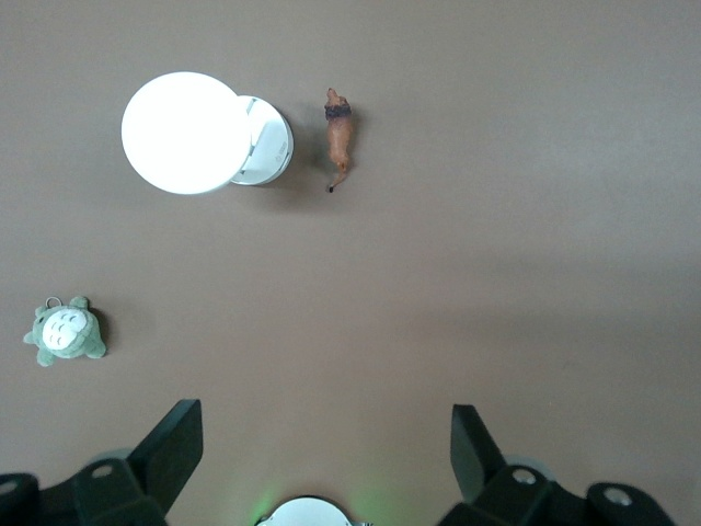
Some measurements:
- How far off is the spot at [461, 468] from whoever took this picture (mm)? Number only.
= 135
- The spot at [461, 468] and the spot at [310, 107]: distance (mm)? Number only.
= 554
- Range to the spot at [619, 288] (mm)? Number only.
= 627
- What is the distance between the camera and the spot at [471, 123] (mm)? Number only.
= 593
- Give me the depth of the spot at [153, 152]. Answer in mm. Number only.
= 387
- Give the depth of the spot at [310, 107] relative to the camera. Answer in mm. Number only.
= 597
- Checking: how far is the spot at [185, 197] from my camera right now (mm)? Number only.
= 625
